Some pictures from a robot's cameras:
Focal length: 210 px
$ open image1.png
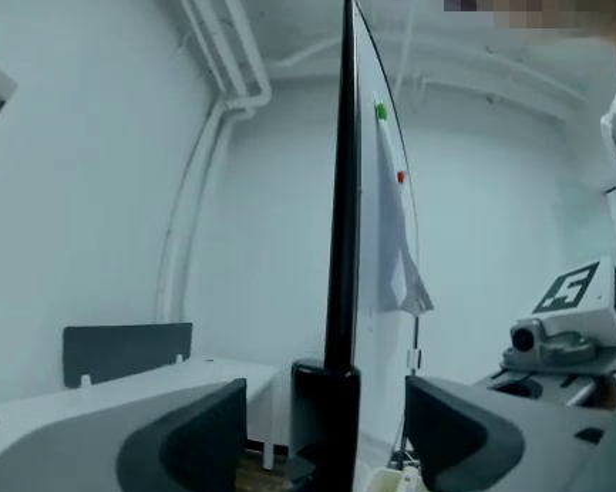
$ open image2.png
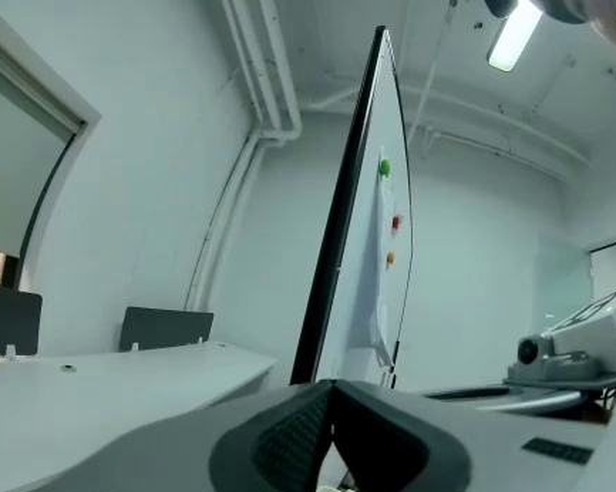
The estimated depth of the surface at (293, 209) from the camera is 1.98 meters.
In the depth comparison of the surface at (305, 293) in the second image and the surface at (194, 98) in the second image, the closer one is the surface at (194, 98) in the second image.
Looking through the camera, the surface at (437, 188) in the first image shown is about 1.46 meters away.
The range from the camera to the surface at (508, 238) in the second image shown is 1.57 meters.
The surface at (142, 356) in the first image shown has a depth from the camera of 0.83 meters.
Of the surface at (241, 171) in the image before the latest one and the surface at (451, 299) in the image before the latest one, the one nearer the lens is the surface at (451, 299) in the image before the latest one.
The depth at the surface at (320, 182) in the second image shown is 2.04 meters.
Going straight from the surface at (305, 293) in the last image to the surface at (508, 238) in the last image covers 2.00 meters.
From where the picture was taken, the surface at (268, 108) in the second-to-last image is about 1.91 meters away.
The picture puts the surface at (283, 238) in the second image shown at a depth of 1.91 meters.
